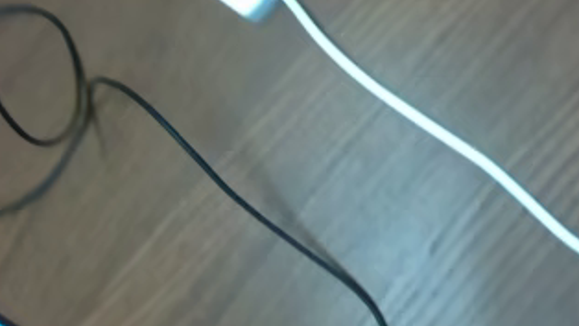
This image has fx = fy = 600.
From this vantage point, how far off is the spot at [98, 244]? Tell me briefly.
50.2 cm from the camera.
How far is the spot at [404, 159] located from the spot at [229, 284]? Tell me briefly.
Close to 16.4 cm.
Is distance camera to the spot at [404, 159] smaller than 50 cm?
yes
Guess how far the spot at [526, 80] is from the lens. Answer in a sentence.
That's 40.6 cm.
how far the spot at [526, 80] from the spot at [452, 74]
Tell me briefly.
Roughly 4.9 cm in a straight line.
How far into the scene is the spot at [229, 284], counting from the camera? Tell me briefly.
45.9 cm or so.
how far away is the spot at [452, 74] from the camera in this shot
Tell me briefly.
42.2 cm from the camera.
